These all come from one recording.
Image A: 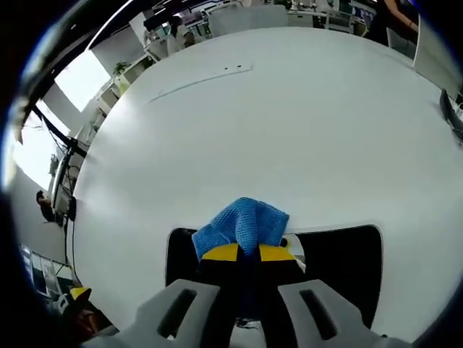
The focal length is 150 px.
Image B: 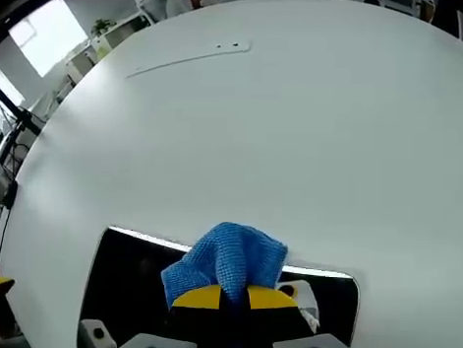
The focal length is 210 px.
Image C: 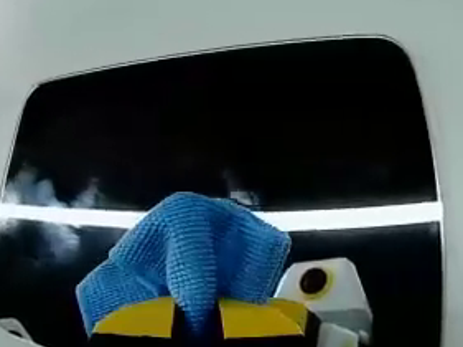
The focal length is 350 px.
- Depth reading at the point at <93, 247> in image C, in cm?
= 15.5
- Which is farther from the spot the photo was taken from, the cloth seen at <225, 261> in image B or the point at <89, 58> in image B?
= point at <89, 58> in image B
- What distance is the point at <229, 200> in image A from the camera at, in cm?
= 16.3
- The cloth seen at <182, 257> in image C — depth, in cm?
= 10.4
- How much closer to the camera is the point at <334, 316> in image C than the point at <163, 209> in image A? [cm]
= 6.2
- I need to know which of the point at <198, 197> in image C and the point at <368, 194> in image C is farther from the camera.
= point at <368, 194> in image C
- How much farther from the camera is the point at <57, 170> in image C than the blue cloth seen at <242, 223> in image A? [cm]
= 7.1
